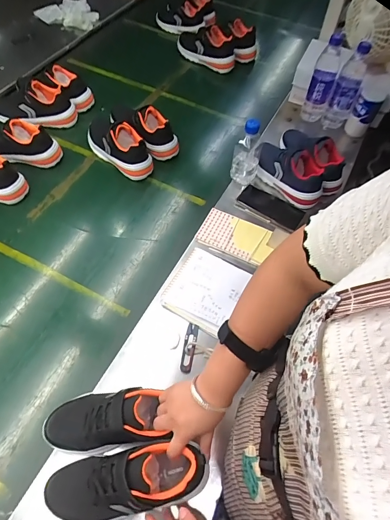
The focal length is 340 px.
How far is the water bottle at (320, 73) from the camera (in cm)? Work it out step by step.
Opposite edges: (338, 32), (309, 122)
Real span: about 27.3 cm
Apparent span = sqrt((338 - 309)^2 + (122 - 32)^2) = 95 px
Depth = focal length * real span / apparent span = 340 * 27.3 / 95 = 97.7 cm
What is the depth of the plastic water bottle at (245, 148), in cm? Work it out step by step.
Opposite edges: (254, 118), (242, 186)
Real span: about 16.9 cm
Apparent span = sqrt((254 - 242)^2 + (186 - 118)^2) = 69 px
Depth = focal length * real span / apparent span = 340 * 16.9 / 69 = 83.3 cm
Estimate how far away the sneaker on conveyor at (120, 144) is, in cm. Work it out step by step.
Opposite edges: (89, 124), (153, 170)
Real span: about 21.0 cm
Apparent span = sqrt((153 - 89)^2 + (170 - 124)^2) = 79 px
Depth = focal length * real span / apparent span = 340 * 21.0 / 79 = 90.4 cm
